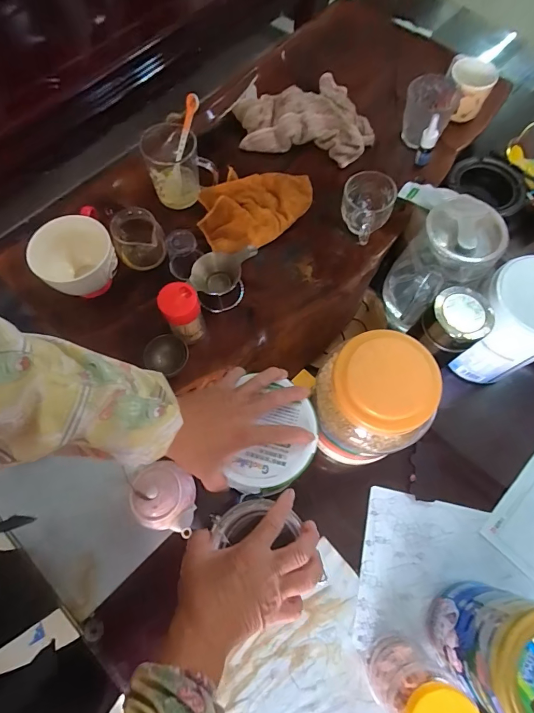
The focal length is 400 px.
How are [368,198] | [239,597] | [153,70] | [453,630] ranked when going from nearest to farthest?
[239,597], [453,630], [368,198], [153,70]

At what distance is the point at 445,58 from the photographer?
732 millimetres

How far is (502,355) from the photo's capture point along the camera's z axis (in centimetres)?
55.5

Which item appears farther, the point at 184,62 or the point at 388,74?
the point at 184,62

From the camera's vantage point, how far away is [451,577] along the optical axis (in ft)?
1.839

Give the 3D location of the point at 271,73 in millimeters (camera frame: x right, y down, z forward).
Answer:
(10, -565, 800)

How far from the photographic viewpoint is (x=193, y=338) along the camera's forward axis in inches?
22.38

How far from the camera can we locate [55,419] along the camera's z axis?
292 mm

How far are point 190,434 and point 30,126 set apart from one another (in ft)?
4.138

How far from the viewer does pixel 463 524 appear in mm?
582

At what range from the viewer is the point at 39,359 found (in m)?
0.279

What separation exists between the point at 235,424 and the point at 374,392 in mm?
160

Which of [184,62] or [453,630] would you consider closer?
[453,630]

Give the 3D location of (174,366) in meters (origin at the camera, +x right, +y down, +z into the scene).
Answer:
(-0.133, 0.015, 0.574)

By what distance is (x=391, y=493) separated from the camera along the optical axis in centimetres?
59.6

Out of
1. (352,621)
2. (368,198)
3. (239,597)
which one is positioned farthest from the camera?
(368,198)

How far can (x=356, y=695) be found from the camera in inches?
20.05

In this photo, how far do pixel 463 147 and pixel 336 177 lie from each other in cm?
23.0

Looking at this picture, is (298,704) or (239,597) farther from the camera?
(298,704)

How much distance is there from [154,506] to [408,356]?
0.363m

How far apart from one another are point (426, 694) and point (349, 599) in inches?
7.18

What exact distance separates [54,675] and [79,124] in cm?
132.1

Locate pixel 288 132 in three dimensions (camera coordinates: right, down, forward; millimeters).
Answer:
(38, -399, 713)
